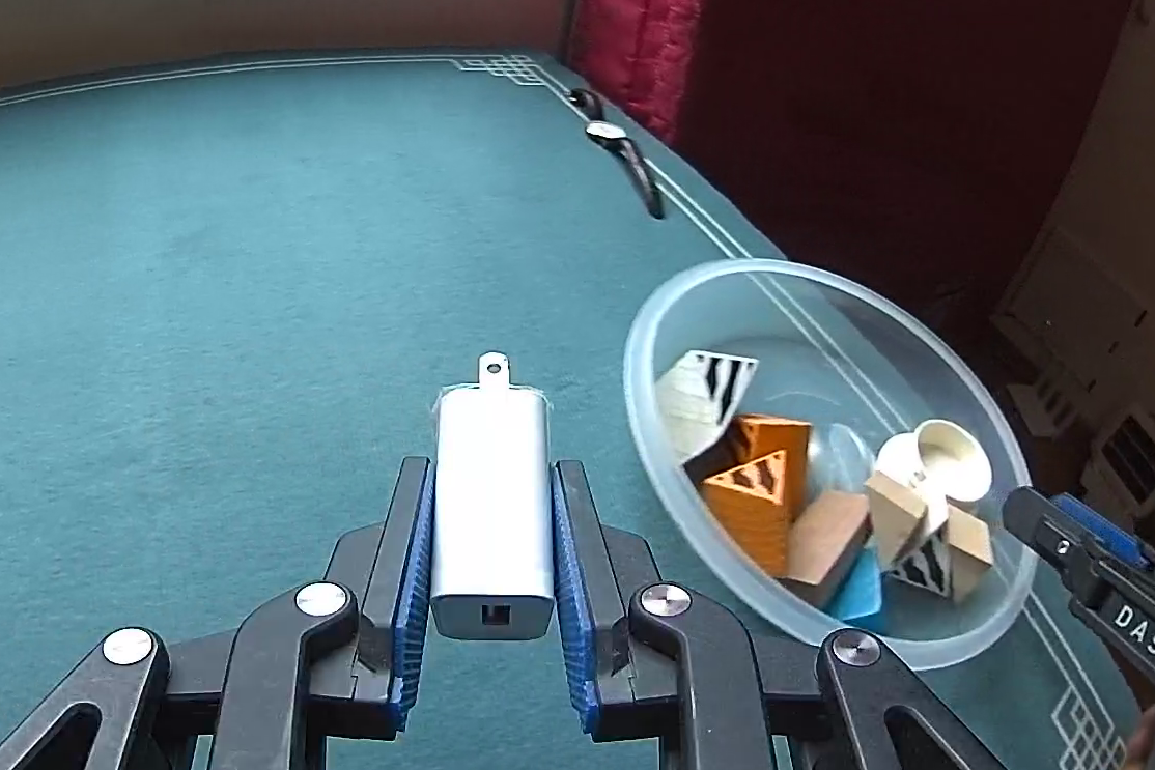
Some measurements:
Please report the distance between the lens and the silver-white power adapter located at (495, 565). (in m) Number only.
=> 0.099
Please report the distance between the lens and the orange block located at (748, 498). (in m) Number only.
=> 0.197
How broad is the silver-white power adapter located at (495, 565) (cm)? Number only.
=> 2.0
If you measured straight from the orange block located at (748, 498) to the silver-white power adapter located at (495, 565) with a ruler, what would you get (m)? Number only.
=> 0.133
